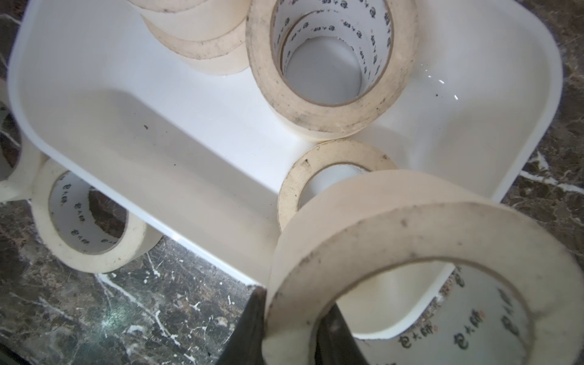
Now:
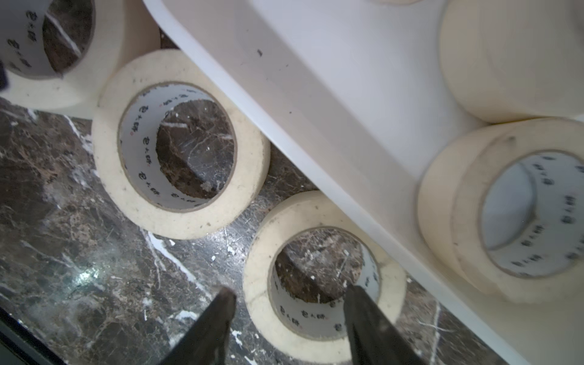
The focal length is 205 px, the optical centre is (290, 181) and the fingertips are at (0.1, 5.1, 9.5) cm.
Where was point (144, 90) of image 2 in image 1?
[60, 176]
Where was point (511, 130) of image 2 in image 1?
[305, 155]
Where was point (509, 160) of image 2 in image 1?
[308, 176]
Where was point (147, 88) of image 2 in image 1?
[62, 175]
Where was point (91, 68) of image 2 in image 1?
[24, 169]
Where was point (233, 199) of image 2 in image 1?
[131, 239]
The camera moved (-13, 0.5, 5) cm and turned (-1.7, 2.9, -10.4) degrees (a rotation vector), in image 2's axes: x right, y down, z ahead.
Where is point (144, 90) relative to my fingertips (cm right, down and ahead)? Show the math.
In image 1: (60, 176)
Lens distortion: small
Corrected for the turn = (60, 176) rotated by (1.7, -2.9, 10.4) degrees = (40, 124)
Disparity in x = 40 - 144 = -104 px
Pixels from centre = 40 - 290 = -250 px
Depth = (focal length × move right - pixels from centre × move ahead) / disparity = (205 × (-13) - (-250) × 5) / (-104) = (-2665 - (-1250)) / (-104) = -1415 / (-104) = 13.6 cm
Right of the camera ≈ -9.8 cm
Down from the camera ≈ -5.6 cm
From the fingertips = (right, down, depth) - fingertips = (-9.8, -5.6, 13.6) - (0.1, 5.1, 9.5) = (-9.9, -10.7, 4.1) cm
If I closed now, would that point be between the fingertips? no
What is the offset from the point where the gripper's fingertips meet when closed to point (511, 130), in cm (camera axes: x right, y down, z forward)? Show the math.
In image 1: (305, 155)
Lens distortion: small
Corrected for the turn = (305, 155) rotated by (1.7, -2.9, 10.4) degrees = (300, 151)
Disparity in x = 300 - 511 = -211 px
Pixels from centre = 300 - 290 = 10 px
Depth = (focal length × move right - pixels from centre × move ahead) / disparity = (205 × (-13) - 10 × 5) / (-211) = (-2665 - 50) / (-211) = -2715 / (-211) = 12.9 cm
Right of the camera ≈ 14.0 cm
Down from the camera ≈ -3.0 cm
From the fingertips = (right, down, depth) - fingertips = (14.0, -3.0, 12.9) - (0.1, 5.1, 9.5) = (13.9, -8.1, 3.4) cm
If I closed now, would that point be between the fingertips? no
